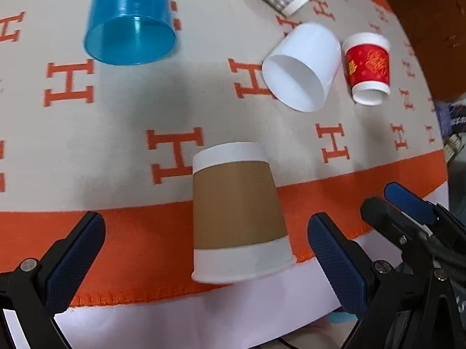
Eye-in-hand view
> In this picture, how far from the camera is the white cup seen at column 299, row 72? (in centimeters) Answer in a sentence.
The white cup seen at column 299, row 72 lies at roughly 19.6 cm from the camera.
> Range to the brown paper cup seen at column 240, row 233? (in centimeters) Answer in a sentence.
Relative to the camera, the brown paper cup seen at column 240, row 233 sits at a depth of 12.9 cm.
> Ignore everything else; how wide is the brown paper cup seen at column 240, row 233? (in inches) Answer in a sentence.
To fit around the brown paper cup seen at column 240, row 233, the fingers should spread 2.2 in.
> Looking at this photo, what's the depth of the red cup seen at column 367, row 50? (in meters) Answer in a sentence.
In camera coordinates, the red cup seen at column 367, row 50 has a depth of 0.233 m.
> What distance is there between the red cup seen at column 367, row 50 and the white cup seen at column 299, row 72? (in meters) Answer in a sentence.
Measured in 3D, the distance from the red cup seen at column 367, row 50 to the white cup seen at column 299, row 72 is 0.134 m.
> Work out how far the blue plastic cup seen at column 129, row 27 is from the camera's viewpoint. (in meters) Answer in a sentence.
The z-distance from the camera to the blue plastic cup seen at column 129, row 27 is 0.189 m.
